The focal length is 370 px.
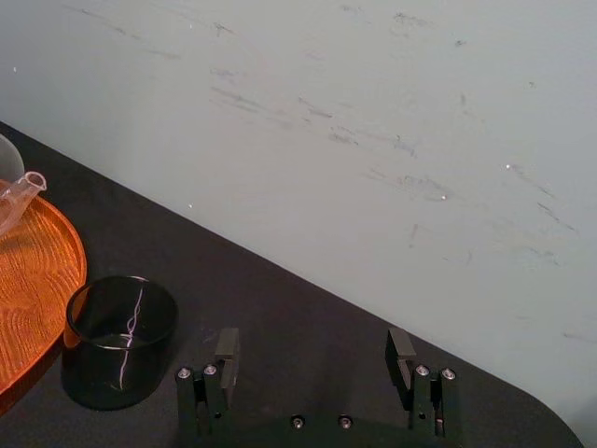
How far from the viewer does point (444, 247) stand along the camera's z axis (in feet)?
1.265

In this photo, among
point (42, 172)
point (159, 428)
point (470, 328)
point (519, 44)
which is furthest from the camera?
point (42, 172)

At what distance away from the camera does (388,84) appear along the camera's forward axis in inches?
13.69

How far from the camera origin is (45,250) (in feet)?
1.064

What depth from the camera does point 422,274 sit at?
1.324 ft

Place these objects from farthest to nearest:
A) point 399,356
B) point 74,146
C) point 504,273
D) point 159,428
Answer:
point 74,146 > point 504,273 > point 159,428 > point 399,356

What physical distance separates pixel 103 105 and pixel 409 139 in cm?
37.0

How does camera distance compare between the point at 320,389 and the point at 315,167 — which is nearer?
the point at 320,389

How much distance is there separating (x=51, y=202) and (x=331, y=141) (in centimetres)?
31.1

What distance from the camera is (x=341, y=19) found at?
1.119 ft

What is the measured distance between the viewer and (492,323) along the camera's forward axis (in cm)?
39.8

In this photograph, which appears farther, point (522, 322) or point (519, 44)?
point (522, 322)

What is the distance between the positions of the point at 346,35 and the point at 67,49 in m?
0.342

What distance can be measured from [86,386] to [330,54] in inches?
13.28

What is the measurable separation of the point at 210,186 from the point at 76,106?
0.207 m

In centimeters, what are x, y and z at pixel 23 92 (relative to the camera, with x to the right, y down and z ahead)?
(-36.8, -18.2, 48.3)

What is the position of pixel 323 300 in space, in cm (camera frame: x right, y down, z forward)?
(2.6, 8.1, 42.1)

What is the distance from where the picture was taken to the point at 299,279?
44.1 cm

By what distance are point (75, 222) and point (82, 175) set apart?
0.381 ft

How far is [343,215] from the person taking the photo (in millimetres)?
407

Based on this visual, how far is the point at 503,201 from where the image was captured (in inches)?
13.88

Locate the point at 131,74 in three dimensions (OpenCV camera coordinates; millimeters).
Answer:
(-198, -182, 426)

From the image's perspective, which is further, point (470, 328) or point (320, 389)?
point (470, 328)
